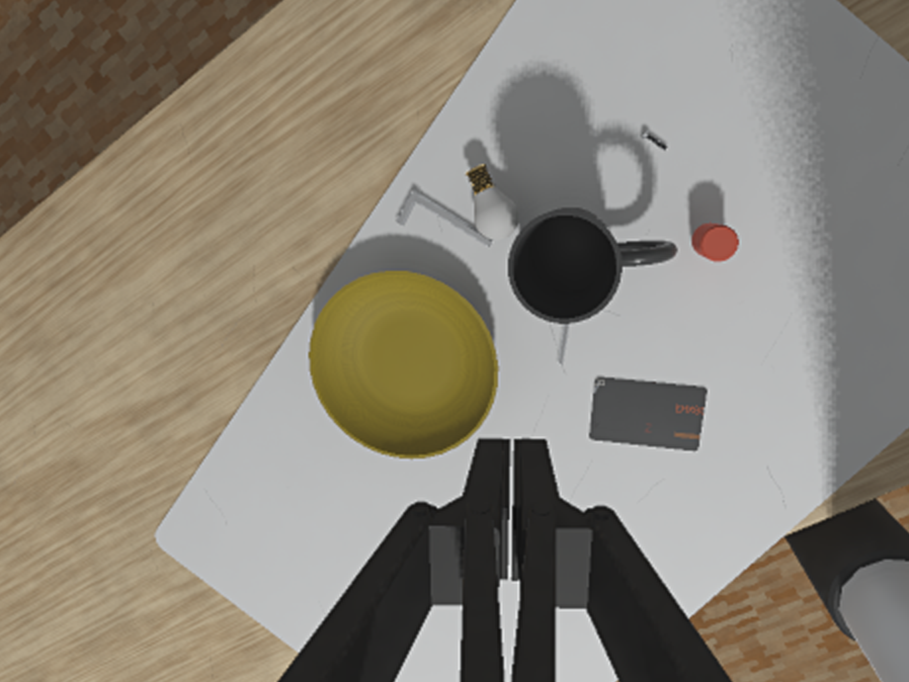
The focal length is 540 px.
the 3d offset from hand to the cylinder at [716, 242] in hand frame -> The cylinder at [716, 242] is 0.13 meters right, 0.05 meters up and 0.20 meters forward.
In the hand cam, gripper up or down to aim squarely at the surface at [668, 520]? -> Move the hand down.
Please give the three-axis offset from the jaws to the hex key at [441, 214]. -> I'd say 0.05 meters left, 0.07 meters up and 0.25 meters forward.
